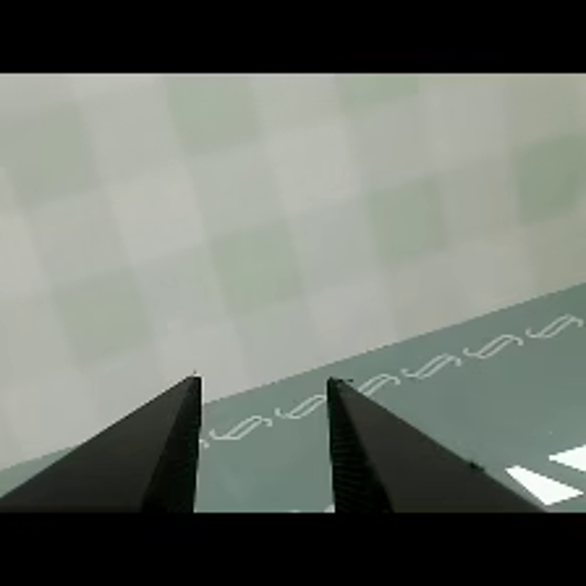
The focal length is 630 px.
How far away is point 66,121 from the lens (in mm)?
284

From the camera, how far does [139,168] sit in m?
0.29

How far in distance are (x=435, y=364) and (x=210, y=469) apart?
129mm

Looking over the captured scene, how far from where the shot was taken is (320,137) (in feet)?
0.98

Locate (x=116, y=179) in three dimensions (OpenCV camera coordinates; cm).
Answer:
(-7.3, -5.8, 29.1)

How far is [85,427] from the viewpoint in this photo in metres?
0.31

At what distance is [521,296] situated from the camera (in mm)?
328

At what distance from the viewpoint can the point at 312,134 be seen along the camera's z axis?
0.981 ft

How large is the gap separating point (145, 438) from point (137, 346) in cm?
22.5

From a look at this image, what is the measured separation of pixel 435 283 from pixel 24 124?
0.690 ft

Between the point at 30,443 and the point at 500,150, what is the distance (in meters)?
0.27

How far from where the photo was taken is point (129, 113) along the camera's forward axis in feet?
0.94

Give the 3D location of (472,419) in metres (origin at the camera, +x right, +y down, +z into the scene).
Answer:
(0.107, 0.063, 0.337)

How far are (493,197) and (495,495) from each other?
272 millimetres

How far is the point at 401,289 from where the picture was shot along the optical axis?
31.9 centimetres

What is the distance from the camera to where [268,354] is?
1.037ft

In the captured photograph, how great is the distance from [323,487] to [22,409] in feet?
0.52

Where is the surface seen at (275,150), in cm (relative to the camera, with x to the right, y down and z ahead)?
(0.1, -7.3, 29.8)
